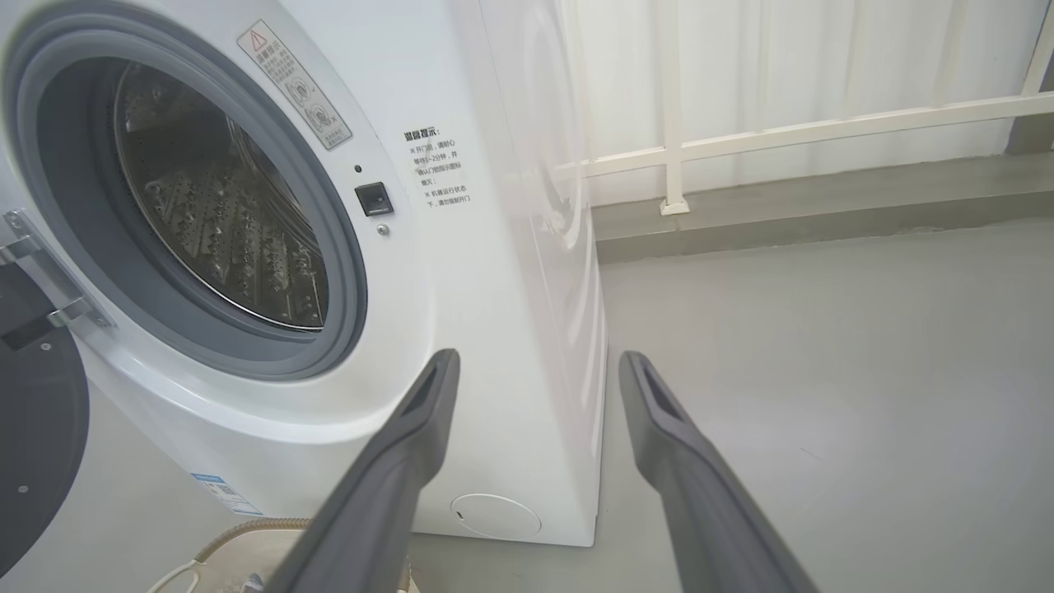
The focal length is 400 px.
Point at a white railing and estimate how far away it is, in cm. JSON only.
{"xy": [782, 132], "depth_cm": 86.1}
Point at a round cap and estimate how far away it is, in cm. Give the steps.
Location: (495, 517)
Opposite edges: (455, 512), (540, 521)
Apparent size = √((540 - 455)² + (521 - 512)²) = 85 px
Real size ≈ 9.7 cm
Distance from the camera = focal length × real size / apparent size = 400 × 9.7 / 85 = 45.6 cm
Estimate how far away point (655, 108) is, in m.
0.909
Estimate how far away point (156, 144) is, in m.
0.423
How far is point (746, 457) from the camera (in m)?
0.516
